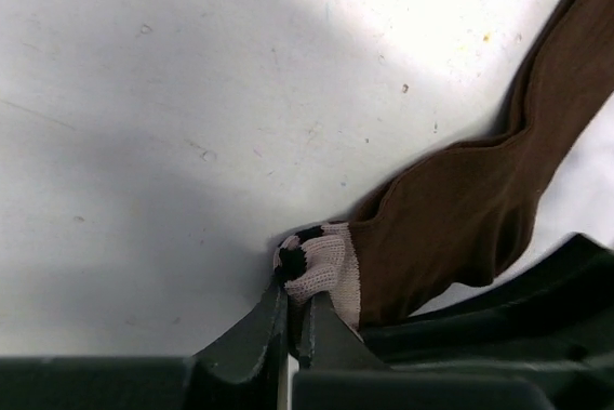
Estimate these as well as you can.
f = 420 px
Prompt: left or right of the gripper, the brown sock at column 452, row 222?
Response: right

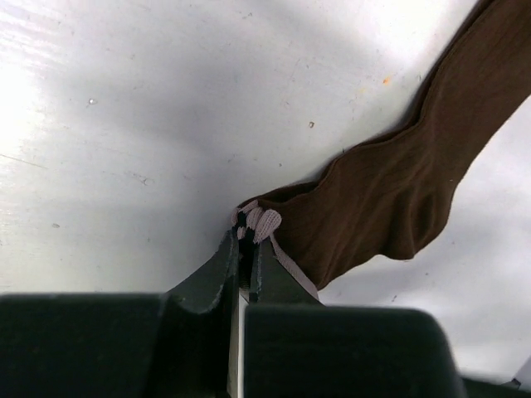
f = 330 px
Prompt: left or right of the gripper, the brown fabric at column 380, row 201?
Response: right

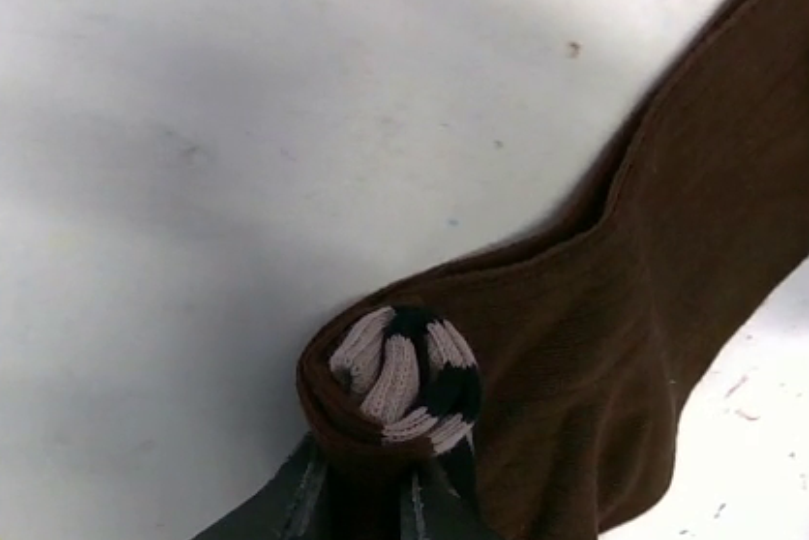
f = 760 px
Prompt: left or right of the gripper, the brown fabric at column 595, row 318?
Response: right

